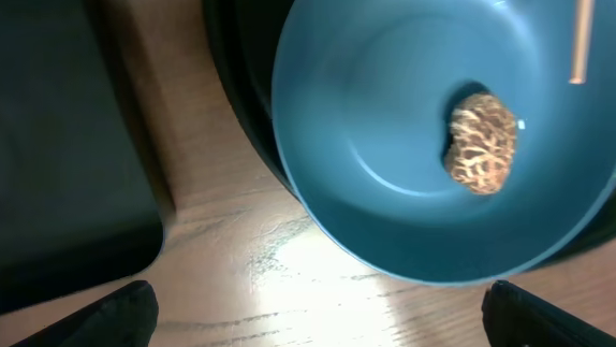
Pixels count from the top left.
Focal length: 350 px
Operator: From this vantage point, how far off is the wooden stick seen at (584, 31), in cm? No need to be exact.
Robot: 19 centimetres
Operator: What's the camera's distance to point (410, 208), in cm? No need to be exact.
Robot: 23 centimetres
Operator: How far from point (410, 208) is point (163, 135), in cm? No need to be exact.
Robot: 16 centimetres
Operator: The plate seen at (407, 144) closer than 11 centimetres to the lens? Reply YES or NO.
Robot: NO
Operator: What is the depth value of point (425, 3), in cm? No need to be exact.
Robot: 22 centimetres
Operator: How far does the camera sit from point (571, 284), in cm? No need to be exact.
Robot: 25 centimetres
